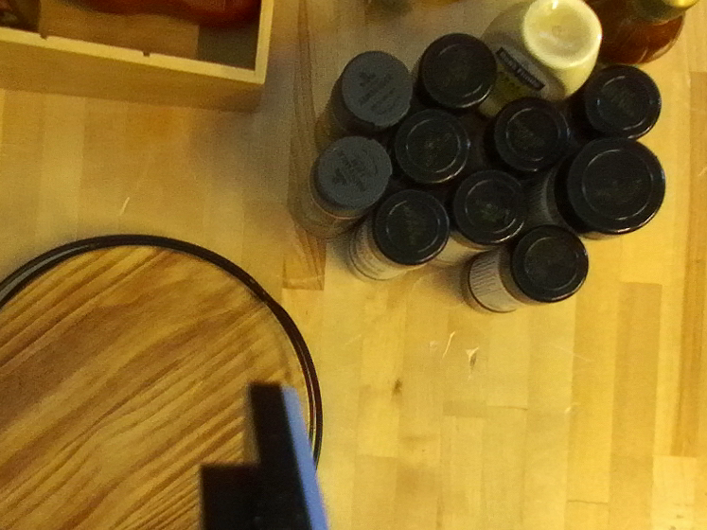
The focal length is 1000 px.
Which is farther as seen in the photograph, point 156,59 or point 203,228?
point 203,228

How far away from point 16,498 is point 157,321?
0.484ft

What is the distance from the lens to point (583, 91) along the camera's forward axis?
0.609 metres

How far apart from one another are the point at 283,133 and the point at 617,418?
0.295m

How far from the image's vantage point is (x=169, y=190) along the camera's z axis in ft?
2.202

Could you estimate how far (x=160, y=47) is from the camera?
672 millimetres

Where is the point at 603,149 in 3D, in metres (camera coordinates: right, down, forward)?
(0.133, -0.062, 0.590)

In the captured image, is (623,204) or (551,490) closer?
(623,204)

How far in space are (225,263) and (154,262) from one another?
4.6 cm

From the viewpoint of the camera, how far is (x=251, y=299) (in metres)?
0.648

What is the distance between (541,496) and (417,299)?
15.6cm

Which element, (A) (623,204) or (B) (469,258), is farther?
(B) (469,258)

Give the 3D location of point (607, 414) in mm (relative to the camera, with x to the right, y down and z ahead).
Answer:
(166, 101, 704)

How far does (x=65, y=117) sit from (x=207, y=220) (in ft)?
0.394

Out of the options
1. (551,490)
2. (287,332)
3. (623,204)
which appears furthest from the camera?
(551,490)

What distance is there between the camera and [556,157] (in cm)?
60.5

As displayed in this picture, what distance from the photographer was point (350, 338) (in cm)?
68.0

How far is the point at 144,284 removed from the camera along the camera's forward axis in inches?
25.05

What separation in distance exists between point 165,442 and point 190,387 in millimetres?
39

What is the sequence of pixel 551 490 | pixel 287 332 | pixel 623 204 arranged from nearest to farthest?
pixel 623 204 < pixel 287 332 < pixel 551 490

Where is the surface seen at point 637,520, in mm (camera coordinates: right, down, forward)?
(187, 172, 701)

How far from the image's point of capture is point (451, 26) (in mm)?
715

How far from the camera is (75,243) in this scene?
633 millimetres
